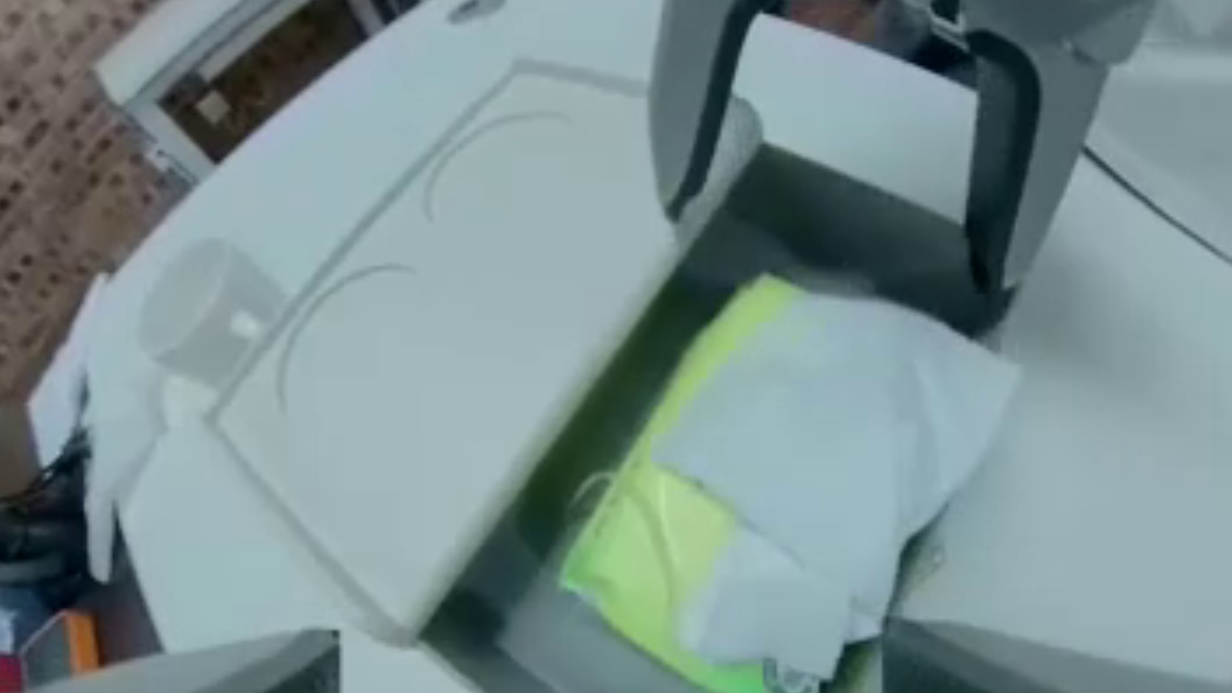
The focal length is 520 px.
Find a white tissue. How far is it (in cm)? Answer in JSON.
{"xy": [866, 470], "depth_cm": 13.5}
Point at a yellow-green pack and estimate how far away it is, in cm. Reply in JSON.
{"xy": [670, 554], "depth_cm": 14.9}
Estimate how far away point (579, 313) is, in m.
0.192
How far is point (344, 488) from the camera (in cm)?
17.7
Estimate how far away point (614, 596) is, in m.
0.155
